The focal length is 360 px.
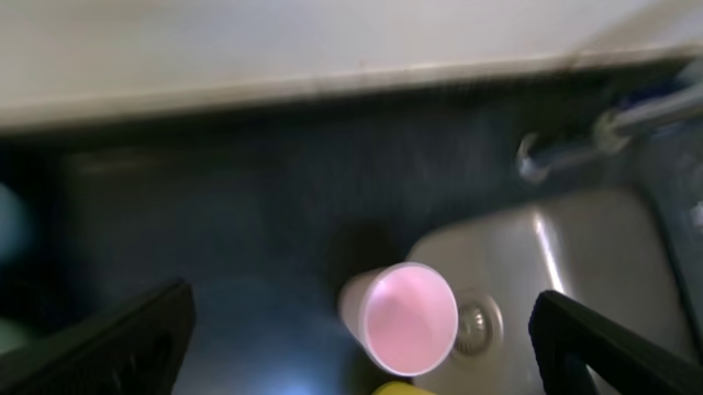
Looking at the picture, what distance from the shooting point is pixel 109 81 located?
0.21m

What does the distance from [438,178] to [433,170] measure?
1.0 cm

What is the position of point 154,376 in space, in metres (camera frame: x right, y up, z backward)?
(-0.045, -0.043, -0.084)

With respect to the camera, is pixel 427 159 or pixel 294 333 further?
pixel 427 159

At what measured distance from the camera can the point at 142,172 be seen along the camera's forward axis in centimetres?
26.8

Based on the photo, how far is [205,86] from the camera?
0.25 m

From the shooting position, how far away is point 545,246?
418 millimetres

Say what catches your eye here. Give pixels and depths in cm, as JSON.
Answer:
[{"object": "pink cup", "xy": [401, 318], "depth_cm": 26.8}]

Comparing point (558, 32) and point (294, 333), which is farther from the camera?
point (558, 32)

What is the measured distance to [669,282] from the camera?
496 mm

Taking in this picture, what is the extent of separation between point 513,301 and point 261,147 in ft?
1.02

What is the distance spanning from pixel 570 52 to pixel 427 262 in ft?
0.93

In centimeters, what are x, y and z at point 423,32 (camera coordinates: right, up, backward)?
(5.8, 12.0, -25.6)

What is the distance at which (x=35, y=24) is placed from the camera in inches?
6.22

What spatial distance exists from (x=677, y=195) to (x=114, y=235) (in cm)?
72.8

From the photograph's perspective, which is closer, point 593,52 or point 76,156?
point 76,156

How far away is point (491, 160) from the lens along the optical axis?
0.41 meters

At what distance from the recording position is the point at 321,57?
0.25 metres
